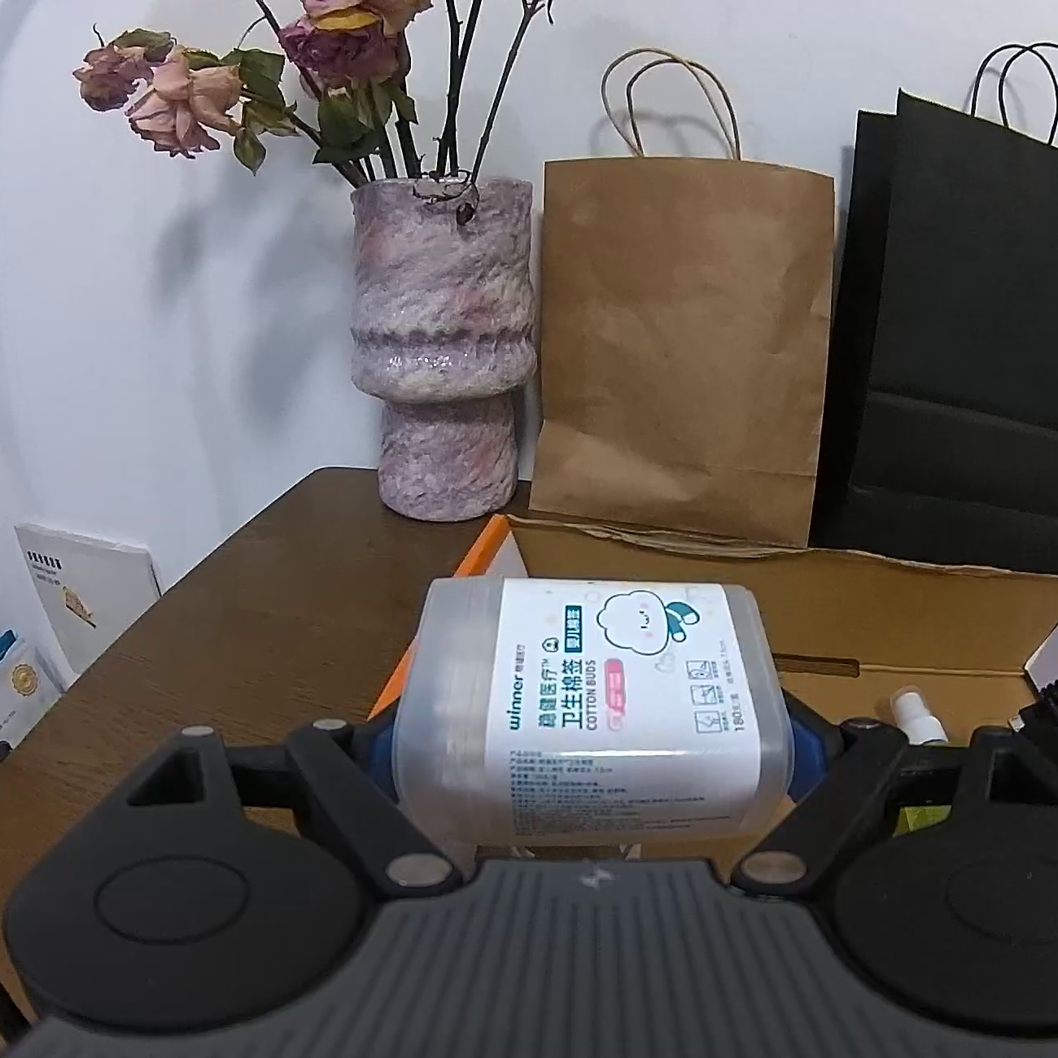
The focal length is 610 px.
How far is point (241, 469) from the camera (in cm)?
56.8
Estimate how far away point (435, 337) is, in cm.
35.1
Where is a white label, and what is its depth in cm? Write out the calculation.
Location: (622, 714)
Endpoints: (490, 708), (754, 708)
Span in pixels = 754 - 490 = 264 px
True span: about 5.3 cm
Depth = focal length * true span / span in pixels = 610 * 5.3 / 264 = 12.2 cm
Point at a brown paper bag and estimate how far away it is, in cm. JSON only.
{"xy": [685, 273], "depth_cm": 37.2}
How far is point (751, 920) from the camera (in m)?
0.051
